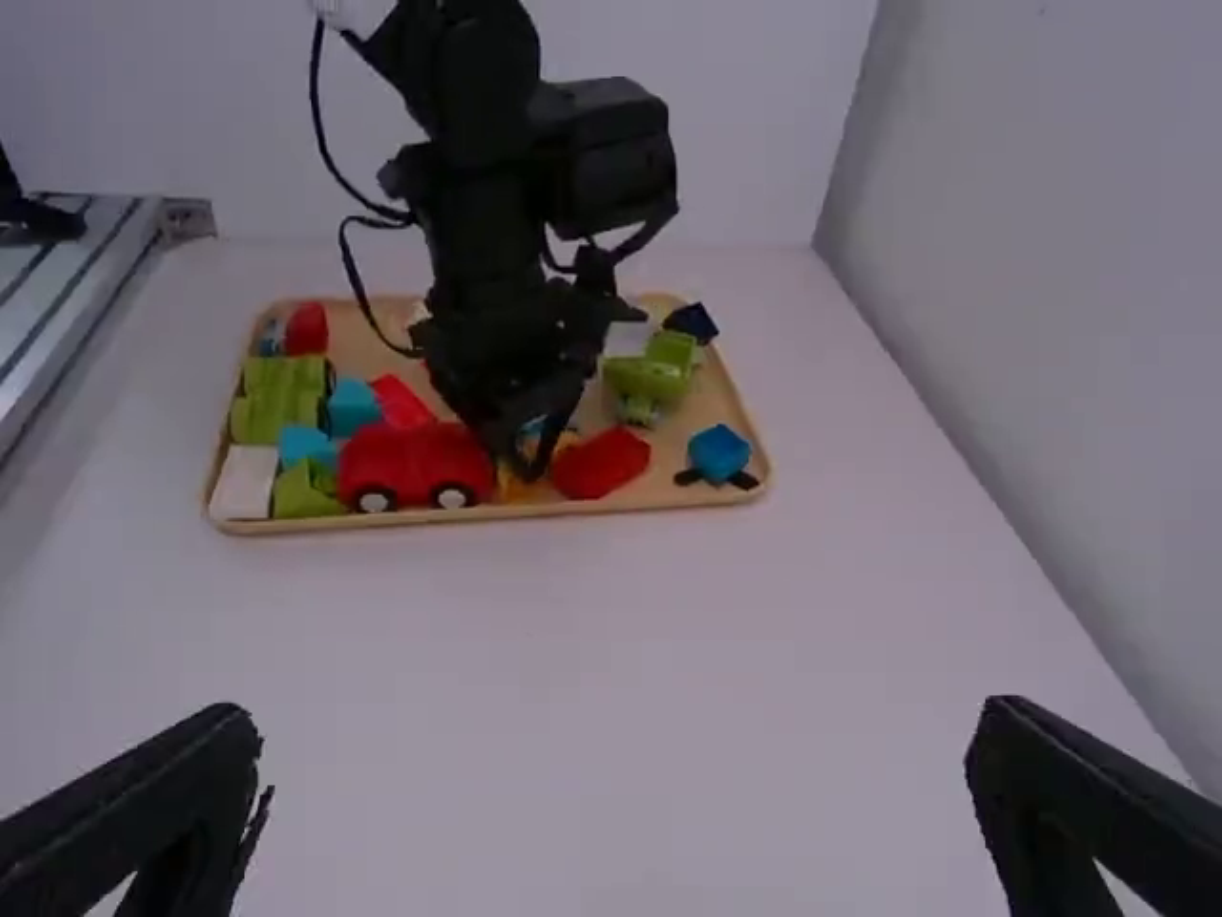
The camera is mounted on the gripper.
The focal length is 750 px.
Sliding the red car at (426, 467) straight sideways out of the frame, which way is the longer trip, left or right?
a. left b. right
b.
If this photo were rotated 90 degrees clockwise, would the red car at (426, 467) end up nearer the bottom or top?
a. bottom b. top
b.
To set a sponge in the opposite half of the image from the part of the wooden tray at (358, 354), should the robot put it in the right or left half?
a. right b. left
a.
